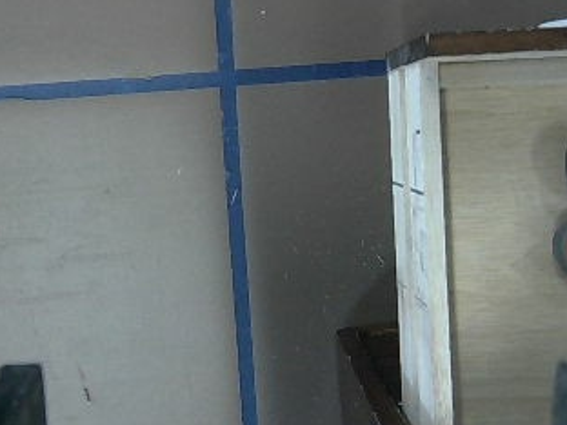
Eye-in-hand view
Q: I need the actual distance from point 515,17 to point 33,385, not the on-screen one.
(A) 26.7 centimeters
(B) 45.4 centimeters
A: B
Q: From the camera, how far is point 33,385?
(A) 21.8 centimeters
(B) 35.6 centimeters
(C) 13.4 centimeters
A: C
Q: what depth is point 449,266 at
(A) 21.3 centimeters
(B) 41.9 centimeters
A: B
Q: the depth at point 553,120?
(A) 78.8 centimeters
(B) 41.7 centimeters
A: B
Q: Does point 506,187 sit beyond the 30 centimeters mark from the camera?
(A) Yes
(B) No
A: A
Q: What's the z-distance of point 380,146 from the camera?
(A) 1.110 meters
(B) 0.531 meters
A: B
